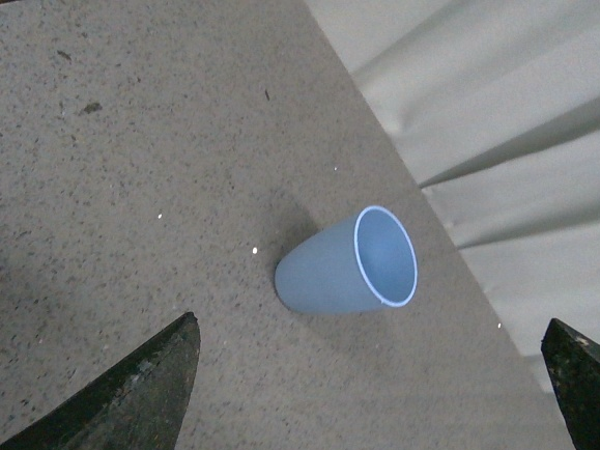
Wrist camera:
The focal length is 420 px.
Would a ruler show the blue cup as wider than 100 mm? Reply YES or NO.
NO
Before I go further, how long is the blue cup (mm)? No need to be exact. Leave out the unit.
118
